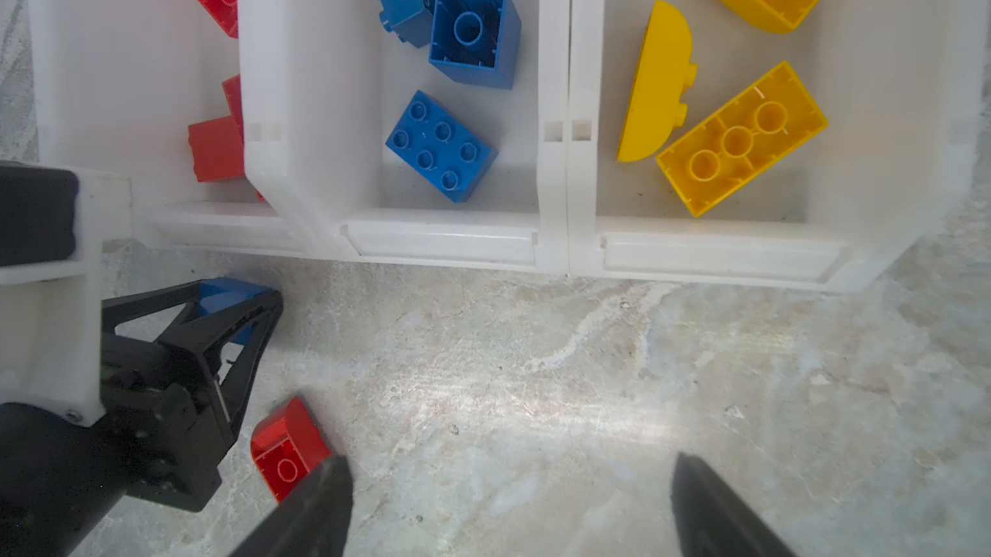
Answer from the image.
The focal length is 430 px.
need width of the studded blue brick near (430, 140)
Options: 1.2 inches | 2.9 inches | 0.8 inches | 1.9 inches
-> 1.2 inches
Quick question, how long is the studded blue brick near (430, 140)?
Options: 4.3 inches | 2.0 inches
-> 2.0 inches
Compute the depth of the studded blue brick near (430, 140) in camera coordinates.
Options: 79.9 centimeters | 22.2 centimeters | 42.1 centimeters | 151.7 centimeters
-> 22.2 centimeters
